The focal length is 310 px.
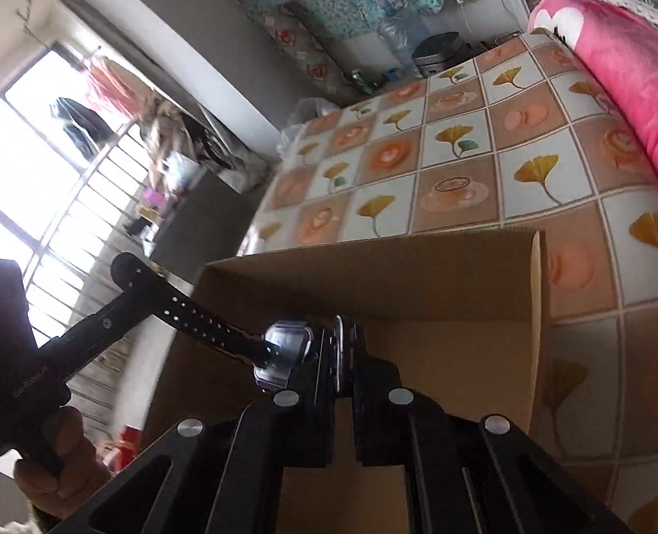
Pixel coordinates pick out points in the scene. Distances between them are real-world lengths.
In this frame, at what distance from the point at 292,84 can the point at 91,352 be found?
2.005 meters

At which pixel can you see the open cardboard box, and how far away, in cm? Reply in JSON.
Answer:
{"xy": [394, 281], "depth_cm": 19.7}

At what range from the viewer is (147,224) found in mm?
1615

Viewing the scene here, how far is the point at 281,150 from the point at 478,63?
4.355 feet

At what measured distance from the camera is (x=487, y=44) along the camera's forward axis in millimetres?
1247

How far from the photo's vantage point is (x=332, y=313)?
294 millimetres

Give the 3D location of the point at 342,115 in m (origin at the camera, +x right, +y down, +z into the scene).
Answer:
(0.026, -0.306, 0.579)

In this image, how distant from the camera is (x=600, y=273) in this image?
0.518 feet

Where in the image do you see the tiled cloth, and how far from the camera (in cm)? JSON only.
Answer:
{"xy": [470, 169], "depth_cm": 29.9}

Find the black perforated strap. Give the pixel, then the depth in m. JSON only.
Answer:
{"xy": [190, 314], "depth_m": 0.160}

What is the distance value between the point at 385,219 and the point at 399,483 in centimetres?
26.4

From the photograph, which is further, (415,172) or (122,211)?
(122,211)

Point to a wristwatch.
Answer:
[285,349]

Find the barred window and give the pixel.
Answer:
(39, 190)

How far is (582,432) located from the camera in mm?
123

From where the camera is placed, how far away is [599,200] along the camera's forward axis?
0.174 metres

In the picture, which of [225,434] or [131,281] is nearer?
[225,434]

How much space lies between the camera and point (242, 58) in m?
1.447

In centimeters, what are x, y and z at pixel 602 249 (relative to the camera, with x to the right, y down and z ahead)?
(20.0, -1.2, 16.2)

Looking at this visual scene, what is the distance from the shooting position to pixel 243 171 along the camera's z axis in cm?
187.0

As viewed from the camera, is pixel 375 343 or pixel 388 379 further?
pixel 375 343

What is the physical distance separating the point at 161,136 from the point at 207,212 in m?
0.721
